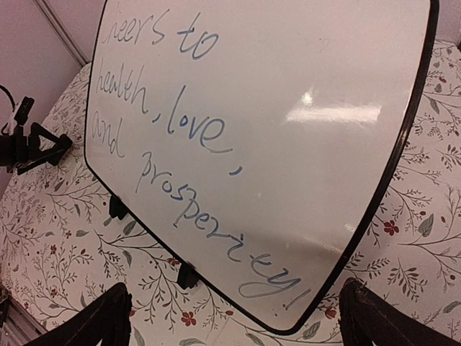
**Question:** How does the whiteboard @ x=243, y=126 compare with the floral cloth @ x=66, y=251 in distance from the camera? Answer farther or closer.
**Answer:** closer

**Question:** On the image's horizontal axis, does the whiteboard @ x=243, y=126 fall left or right of the floral cloth @ x=66, y=251?
**Answer:** right

**Question:** The whiteboard @ x=243, y=126 remains still. In the picture, must the floral cloth @ x=66, y=251 travel down or up to get to it?
**Answer:** up

